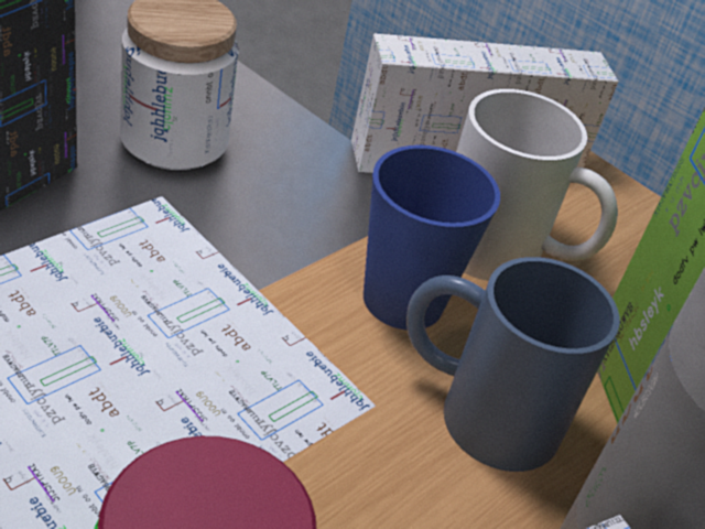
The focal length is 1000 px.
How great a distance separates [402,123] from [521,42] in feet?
1.272

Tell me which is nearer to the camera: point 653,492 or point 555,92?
point 653,492

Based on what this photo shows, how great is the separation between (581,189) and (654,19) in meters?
0.261

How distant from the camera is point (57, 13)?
572mm

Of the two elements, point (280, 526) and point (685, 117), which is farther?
point (685, 117)

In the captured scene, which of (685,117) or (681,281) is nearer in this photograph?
(681,281)

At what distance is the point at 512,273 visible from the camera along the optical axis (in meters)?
0.520

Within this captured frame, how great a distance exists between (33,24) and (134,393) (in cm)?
21.5

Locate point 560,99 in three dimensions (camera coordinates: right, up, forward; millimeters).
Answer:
(144, 114, 690)

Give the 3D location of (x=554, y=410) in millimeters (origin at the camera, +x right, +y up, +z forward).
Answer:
(102, -74, 502)

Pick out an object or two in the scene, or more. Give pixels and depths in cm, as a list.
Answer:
- mug (512,371): 48.9 cm
- jar (177,82): 62.3 cm
- cup (416,239): 54.2 cm

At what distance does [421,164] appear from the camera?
1.930ft

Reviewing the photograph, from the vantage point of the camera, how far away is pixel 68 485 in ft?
1.580

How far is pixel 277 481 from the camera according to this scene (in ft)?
1.138

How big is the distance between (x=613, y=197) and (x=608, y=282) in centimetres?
8.5

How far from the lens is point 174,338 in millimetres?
563

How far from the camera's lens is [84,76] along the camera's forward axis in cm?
73.9

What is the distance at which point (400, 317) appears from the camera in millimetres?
592
